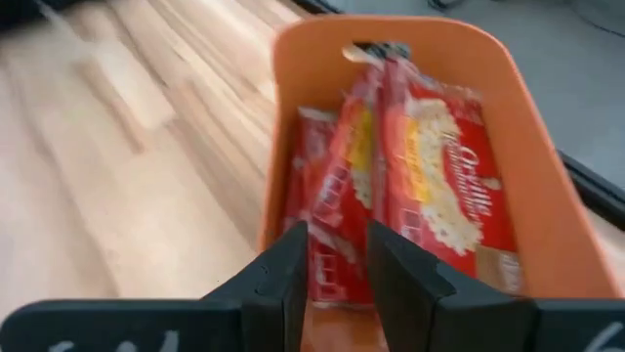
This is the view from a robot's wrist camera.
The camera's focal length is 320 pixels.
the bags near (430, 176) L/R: right
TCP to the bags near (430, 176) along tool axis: 4 inches
